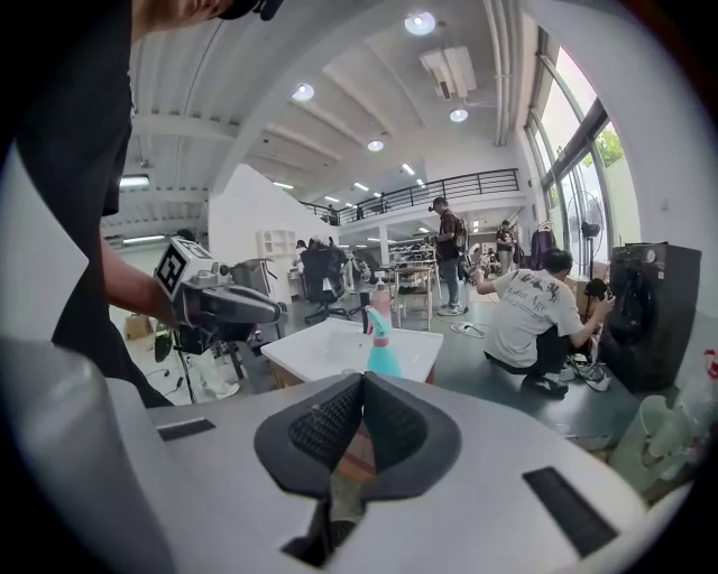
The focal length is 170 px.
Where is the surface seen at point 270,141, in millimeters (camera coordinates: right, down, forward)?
(-3514, -5623, 4873)

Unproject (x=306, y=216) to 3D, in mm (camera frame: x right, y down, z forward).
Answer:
(-1745, -2229, 4990)

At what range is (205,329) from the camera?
0.609 ft

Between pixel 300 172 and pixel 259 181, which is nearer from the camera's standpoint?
pixel 259 181

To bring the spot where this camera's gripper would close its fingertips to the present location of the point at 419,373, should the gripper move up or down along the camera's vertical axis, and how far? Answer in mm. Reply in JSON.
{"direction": "down", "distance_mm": 184}

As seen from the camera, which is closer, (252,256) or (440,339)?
(440,339)

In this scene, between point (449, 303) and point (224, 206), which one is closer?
point (449, 303)

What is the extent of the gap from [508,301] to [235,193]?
4837 millimetres

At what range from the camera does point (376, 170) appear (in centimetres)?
655.6

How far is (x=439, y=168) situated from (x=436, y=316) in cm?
617.5

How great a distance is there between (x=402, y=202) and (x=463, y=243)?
5960 millimetres

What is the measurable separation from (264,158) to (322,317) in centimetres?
773.1

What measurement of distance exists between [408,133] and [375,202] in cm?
328.0

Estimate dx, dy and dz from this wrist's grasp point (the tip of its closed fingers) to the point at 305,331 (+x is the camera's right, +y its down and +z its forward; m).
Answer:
(-0.284, 0.173, 0.731)

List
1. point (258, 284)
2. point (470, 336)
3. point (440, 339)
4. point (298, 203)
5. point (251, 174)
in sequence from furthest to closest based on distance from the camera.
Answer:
point (298, 203), point (251, 174), point (258, 284), point (470, 336), point (440, 339)

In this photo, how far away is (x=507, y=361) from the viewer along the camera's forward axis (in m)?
0.765

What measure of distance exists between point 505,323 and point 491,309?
66.11 inches

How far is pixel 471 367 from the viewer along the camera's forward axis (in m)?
1.073

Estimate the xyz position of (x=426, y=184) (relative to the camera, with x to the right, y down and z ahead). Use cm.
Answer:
(251.5, -401.7, 578.6)

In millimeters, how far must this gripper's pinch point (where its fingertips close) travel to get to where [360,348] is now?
546

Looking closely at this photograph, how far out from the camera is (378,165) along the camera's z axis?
6413mm

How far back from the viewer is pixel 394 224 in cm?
692.6

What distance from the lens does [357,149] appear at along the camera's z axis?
20.915 feet

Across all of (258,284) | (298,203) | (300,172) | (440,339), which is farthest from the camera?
(300,172)

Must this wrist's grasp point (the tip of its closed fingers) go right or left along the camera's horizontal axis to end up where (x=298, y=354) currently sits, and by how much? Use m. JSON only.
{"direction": "left", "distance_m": 0.230}

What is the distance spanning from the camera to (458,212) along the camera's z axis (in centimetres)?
536.8

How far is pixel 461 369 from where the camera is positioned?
3.549ft
